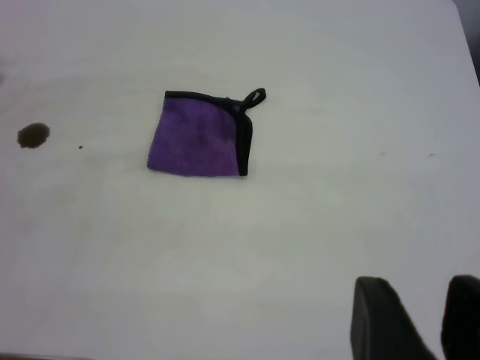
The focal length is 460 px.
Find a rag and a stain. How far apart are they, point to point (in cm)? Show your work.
Rag: at (199, 139), depth: about 55.3 cm
Stain: at (33, 136), depth: about 56.8 cm
Offset in the image plane: about 20.6 cm
Depth offset = 56.8 - 55.3 = 1.5 cm
Distance = sqrt(offset in the image plane^2 + depth offset^2) = sqrt(20.6^2 + 1.5^2) = 20.7 cm
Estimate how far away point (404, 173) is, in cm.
54.3
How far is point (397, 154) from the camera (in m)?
0.558
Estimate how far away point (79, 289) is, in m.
0.468
